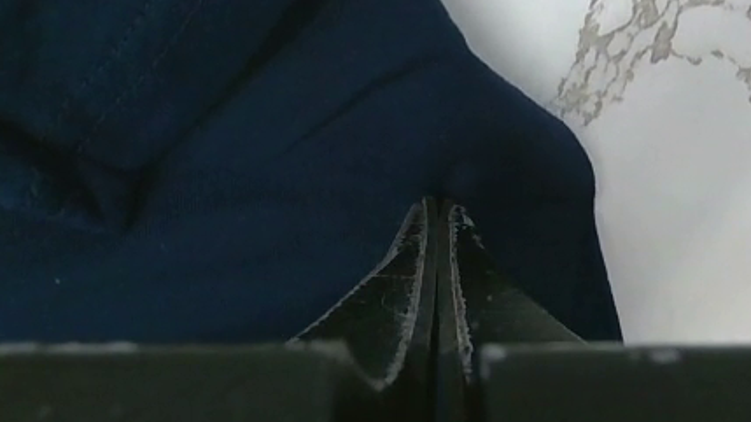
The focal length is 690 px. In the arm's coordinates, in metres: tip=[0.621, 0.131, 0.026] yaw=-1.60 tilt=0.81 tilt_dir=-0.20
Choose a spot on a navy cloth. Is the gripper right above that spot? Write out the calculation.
Navy cloth: at (177, 112)
Spot straight below the gripper: (435, 217)
Offset right in the image ~ -0.053 m
Offset up in the image ~ 0.025 m
Image right, in the arm's axes = (cos(yaw), sin(yaw)) = (cos(-1.60), sin(-1.60)) = (-0.029, -1.000)
Image up, in the arm's axes = (-sin(yaw), cos(yaw)) = (1.000, -0.029)
Move = offset right * image right + offset up * image up = -0.053 * (-0.029, -1.000) + 0.025 * (1.000, -0.029) = (0.027, 0.052) m
New position = tip + move = (0.621, 0.131) + (0.027, 0.052) = (0.648, 0.183) m
Length of the move = sqrt(0.027**2 + 0.052**2) = 0.059 m
Lined up (within 0.02 m)? 0.059 >= 0.02, so no
